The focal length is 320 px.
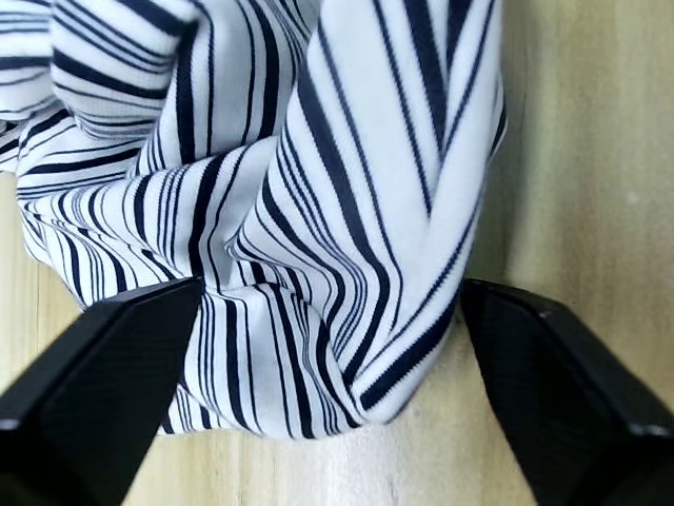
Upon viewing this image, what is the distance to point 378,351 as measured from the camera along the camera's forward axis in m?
0.086

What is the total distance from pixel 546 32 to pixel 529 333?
0.085 metres

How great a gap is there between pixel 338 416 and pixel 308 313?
38mm

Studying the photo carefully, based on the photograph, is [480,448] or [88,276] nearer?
[480,448]

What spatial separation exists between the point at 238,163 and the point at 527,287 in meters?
0.095

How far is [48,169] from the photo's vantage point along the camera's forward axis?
5.65 inches

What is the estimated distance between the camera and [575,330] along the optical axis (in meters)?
0.060

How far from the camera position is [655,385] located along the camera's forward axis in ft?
0.265

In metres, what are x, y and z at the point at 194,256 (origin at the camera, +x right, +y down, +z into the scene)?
(-0.049, -0.005, 0.108)

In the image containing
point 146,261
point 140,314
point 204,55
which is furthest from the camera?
point 146,261

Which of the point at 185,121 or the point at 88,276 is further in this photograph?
the point at 88,276

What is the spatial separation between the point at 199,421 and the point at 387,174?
0.415 feet

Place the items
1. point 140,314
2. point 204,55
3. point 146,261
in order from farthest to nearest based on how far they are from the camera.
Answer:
point 146,261, point 204,55, point 140,314

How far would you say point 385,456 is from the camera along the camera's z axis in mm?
106

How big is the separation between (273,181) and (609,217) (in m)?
0.090

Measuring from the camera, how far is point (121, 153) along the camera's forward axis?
0.131 metres

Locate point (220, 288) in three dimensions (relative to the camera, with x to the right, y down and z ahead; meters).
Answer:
(-0.042, 0.006, 0.112)

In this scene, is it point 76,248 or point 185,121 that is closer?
point 185,121

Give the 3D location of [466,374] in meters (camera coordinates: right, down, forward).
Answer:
(0.038, 0.032, 0.097)

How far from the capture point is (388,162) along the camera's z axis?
0.070 meters

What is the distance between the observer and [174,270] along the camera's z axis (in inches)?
4.46

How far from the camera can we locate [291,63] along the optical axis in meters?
0.097

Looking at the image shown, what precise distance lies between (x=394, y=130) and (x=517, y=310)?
46 millimetres
